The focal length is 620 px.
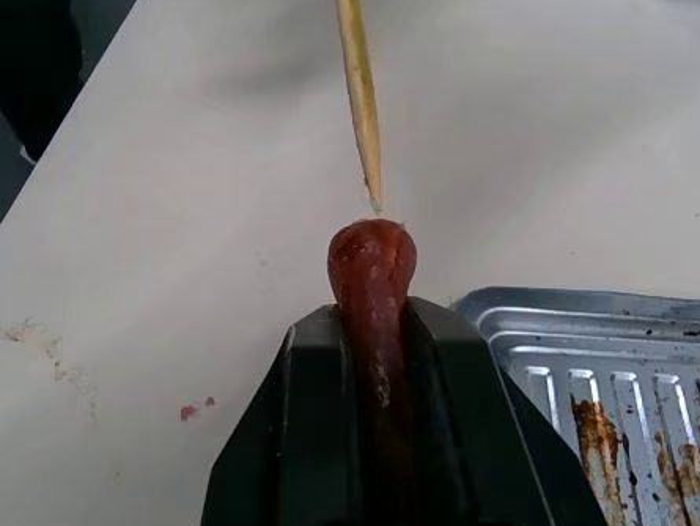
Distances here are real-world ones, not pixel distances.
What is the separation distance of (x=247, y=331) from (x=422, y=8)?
0.16m

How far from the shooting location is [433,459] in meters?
0.07

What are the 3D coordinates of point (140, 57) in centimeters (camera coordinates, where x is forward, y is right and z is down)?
(22.3, -7.6, -7.4)

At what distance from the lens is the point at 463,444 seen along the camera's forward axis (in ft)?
0.20

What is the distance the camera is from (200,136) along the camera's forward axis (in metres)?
0.20

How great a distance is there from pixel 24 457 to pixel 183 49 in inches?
5.92

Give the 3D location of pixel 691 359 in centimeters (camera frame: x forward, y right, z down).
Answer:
(17.4, 9.6, 2.7)

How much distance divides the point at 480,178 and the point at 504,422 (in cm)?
15.0

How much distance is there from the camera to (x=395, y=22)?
247mm

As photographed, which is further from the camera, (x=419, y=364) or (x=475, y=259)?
(x=475, y=259)

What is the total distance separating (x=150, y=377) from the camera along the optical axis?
158 millimetres

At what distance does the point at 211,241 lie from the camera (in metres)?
0.18

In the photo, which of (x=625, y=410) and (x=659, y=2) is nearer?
(x=625, y=410)

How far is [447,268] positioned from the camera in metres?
0.18

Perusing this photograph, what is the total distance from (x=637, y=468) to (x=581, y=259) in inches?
2.51

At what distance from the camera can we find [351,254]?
3.73 inches

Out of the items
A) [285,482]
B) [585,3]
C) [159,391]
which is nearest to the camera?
[285,482]
